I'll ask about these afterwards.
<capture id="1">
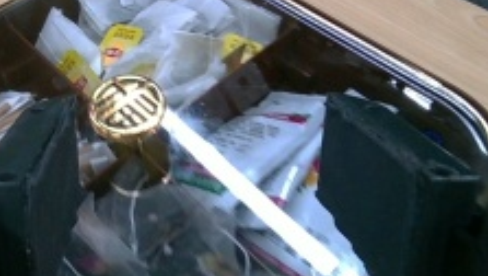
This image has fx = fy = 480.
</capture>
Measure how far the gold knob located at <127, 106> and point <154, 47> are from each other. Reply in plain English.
Looks like 0.074 m.

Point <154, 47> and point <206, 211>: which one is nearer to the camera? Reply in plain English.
Going with point <206, 211>.

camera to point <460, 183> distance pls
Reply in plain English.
I'd estimate 0.076 m.

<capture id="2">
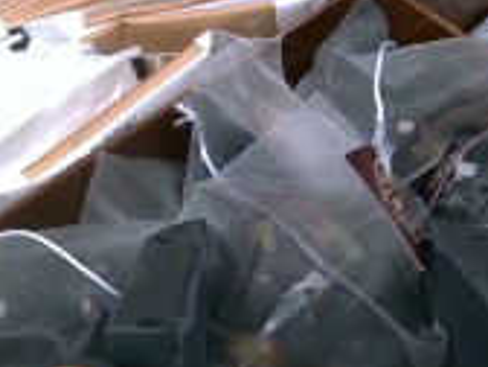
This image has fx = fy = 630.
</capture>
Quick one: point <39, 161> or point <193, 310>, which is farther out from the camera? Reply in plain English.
Point <39, 161> lies farther out.

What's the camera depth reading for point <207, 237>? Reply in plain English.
It's about 0.089 m away.

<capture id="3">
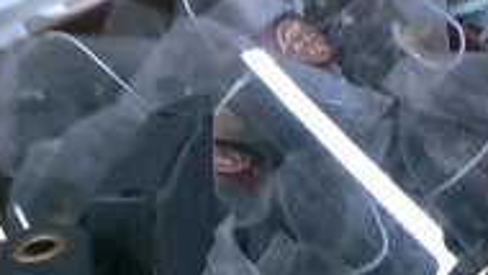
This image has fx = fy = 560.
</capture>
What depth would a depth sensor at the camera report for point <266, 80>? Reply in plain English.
Somewhere near 0.144 m.

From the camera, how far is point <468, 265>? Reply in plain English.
0.110 m or so.

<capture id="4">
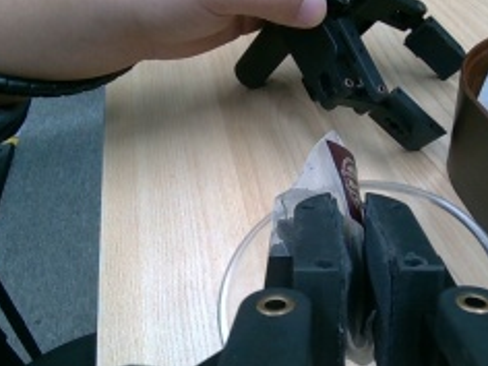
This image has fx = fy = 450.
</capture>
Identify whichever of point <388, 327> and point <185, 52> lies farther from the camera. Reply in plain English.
Point <185, 52>, I'd say.

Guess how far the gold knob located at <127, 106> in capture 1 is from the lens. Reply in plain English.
I'd say 0.189 m.

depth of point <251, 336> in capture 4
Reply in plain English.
Approximately 0.062 m.

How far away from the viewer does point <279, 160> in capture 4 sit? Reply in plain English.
About 0.276 m from the camera.

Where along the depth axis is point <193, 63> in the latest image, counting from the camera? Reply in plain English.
The camera is 0.371 m from point <193, 63> in the latest image.

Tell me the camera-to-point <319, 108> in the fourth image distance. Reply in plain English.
It's 0.301 m away.

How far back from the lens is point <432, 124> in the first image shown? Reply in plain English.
Roughly 0.252 m from the viewpoint.

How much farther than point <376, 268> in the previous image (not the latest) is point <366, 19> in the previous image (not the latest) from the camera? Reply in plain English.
Point <366, 19> in the previous image (not the latest) is 0.030 m farther back.

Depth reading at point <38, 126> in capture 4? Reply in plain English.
About 1.538 m from the camera.

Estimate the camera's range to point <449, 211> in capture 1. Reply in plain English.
Maybe 0.078 m.

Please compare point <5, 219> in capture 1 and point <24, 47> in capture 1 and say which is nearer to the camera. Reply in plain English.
Going with point <5, 219> in capture 1.

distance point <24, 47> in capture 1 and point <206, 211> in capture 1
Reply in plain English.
About 0.146 m, straight-line.

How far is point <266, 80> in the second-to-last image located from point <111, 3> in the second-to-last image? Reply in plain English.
Around 0.053 m, point to point.

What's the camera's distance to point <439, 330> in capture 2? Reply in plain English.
I'd say 0.079 m.

